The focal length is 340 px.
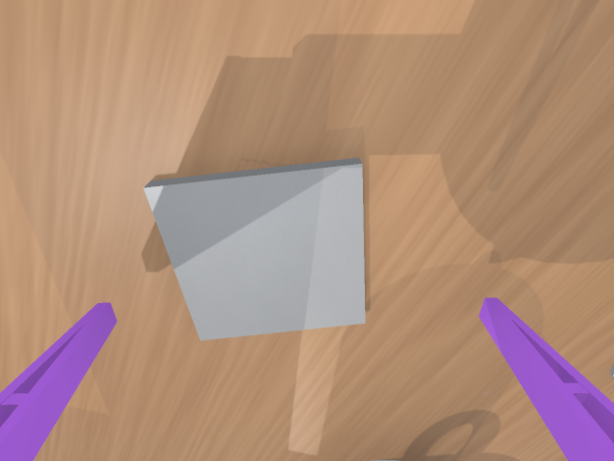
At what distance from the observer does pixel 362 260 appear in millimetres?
104

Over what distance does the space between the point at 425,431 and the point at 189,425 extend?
0.363 feet

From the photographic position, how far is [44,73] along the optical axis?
79 mm

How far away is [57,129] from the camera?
0.086 m

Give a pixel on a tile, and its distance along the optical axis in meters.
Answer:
[266,246], 0.100 meters

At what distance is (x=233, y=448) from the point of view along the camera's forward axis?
0.163 metres

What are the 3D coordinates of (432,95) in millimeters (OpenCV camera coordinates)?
(32, -34, 85)

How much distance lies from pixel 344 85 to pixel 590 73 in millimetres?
62

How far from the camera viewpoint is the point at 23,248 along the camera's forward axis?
10.3 cm

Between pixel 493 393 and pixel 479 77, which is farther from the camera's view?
pixel 493 393

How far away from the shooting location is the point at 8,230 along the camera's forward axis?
9.9cm

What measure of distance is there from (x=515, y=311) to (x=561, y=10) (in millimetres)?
95

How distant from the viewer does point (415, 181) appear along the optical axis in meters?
0.097

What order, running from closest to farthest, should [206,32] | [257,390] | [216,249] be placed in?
[206,32], [216,249], [257,390]

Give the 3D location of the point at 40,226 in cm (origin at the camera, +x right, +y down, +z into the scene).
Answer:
(-7.8, -0.1, 9.9)

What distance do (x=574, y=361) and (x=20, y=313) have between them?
0.213 metres

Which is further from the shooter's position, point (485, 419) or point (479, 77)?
point (485, 419)

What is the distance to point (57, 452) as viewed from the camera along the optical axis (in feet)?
0.519
